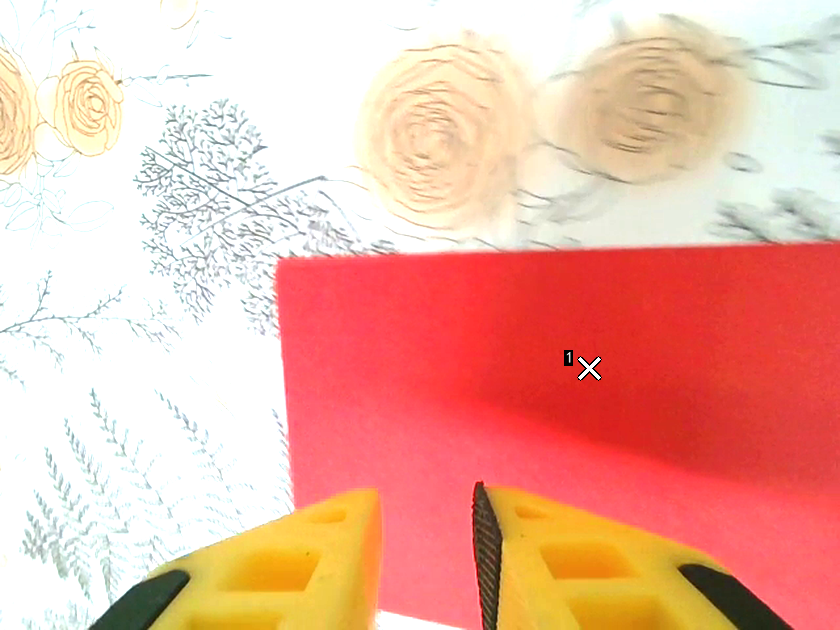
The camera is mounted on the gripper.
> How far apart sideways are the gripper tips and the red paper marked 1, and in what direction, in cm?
Right by 3.4cm.
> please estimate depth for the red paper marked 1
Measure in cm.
10.8cm.
